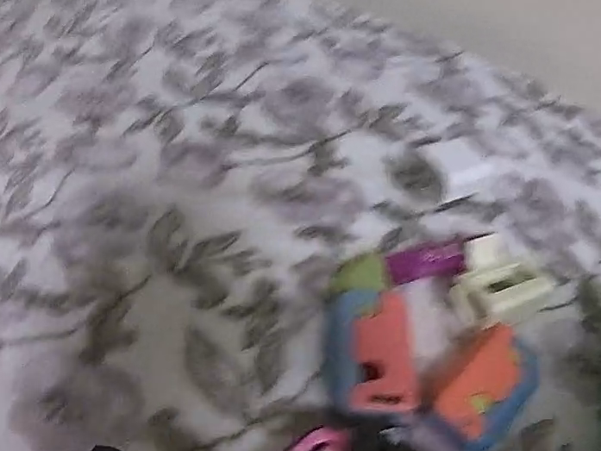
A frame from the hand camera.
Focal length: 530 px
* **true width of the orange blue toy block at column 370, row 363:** 0.04m
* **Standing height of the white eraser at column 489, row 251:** 0.03m
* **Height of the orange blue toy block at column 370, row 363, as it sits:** 0.02m
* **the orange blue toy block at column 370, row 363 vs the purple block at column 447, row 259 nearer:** the orange blue toy block
